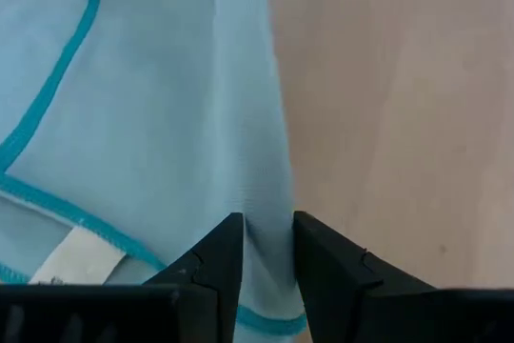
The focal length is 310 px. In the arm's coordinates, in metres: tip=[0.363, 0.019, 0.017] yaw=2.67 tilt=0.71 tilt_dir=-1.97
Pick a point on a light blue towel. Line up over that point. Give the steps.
Light blue towel: at (108, 109)
Going straight down, the gripper lands at: (269, 228)
Error right in the picture ≈ -0.078 m
Error up in the picture ≈ 0.066 m
Picture right, in the arm's axes = (cos(yaw), sin(yaw)) = (cos(2.67), sin(2.67)) = (-0.891, 0.454)
Picture up, in the arm's axes = (-sin(yaw), cos(yaw)) = (-0.454, -0.891)
Move = error right × picture right + error up × picture up = -0.078 × (-0.891, 0.454) + 0.066 × (-0.454, -0.891) = (0.040, -0.094) m
Goal = tip + move = (0.363, 0.019) + (0.040, -0.094) = (0.403, -0.075) m
Length of the move = √(0.040² + (-0.094)²) = 0.102 m
Lined up to begin with (within 0.02 m)? 0.102 ≥ 0.02, so no
